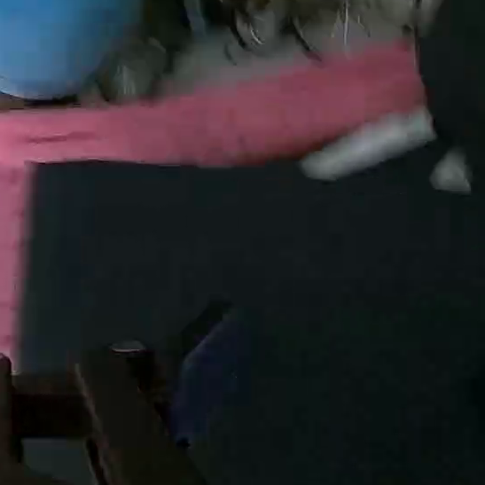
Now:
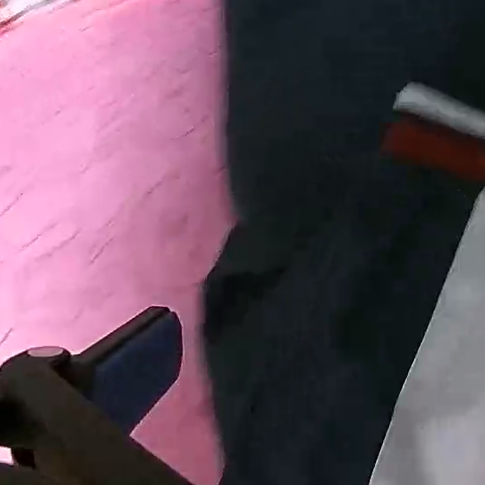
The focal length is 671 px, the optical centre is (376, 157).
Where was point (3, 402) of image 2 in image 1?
on the gripper
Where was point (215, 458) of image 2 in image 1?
out of view
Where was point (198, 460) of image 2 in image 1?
out of view
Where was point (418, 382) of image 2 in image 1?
out of view
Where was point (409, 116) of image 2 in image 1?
out of view
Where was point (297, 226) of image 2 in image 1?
out of view
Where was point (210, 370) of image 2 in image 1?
out of view
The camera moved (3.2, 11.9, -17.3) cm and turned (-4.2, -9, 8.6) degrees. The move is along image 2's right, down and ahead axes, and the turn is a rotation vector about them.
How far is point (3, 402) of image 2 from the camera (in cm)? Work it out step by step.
Match in image 1: it moves with the camera, so can't triangulate
Depth by eye: about 8.1 cm
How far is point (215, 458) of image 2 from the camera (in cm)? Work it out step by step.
Match in image 1: out of view, so can't triangulate
Depth by eye: about 23.8 cm
